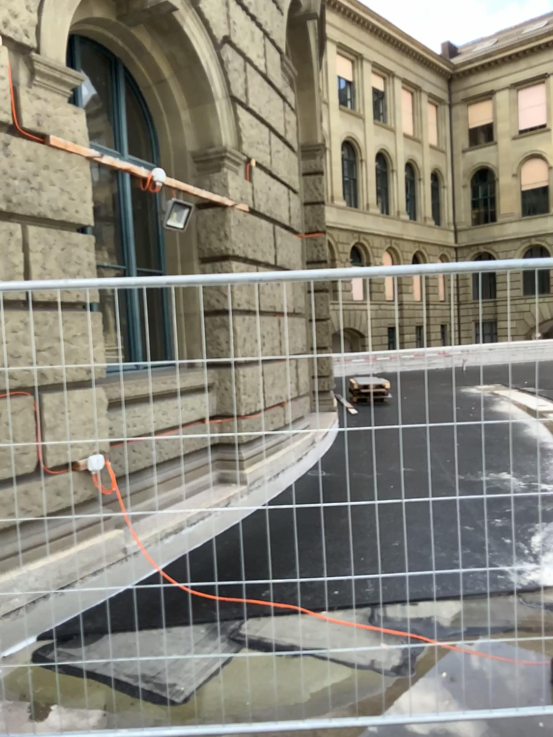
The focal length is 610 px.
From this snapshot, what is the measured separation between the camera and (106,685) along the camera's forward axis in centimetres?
302

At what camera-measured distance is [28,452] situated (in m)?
3.52

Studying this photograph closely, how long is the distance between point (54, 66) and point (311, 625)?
12.3 ft

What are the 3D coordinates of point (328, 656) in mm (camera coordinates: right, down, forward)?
(265, 1519, 3176)

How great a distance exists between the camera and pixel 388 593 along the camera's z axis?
149 inches

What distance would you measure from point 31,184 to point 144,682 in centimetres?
284

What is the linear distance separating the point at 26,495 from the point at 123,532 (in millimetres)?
782

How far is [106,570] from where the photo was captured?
12.9 ft

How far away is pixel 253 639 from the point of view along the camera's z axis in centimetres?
340

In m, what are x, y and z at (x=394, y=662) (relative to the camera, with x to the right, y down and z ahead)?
(0.60, 1.51, 3.09)

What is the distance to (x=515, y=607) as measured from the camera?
3.48 meters

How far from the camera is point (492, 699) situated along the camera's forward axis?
2812 millimetres

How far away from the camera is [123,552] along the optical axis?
404cm

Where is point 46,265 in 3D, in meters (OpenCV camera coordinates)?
(-1.43, -0.62, 3.73)

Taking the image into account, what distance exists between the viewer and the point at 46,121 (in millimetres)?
3729
